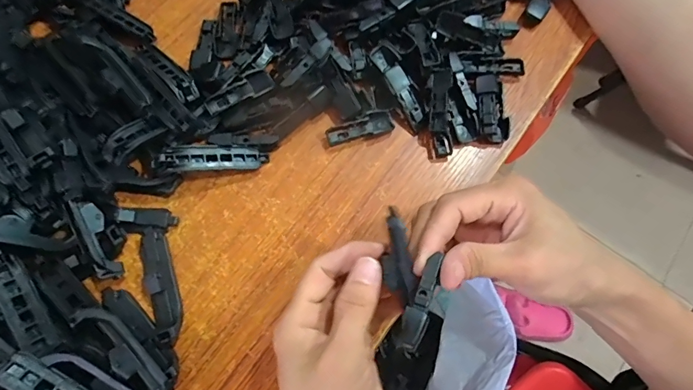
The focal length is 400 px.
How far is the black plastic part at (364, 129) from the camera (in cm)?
30.6
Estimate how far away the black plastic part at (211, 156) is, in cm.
28.4
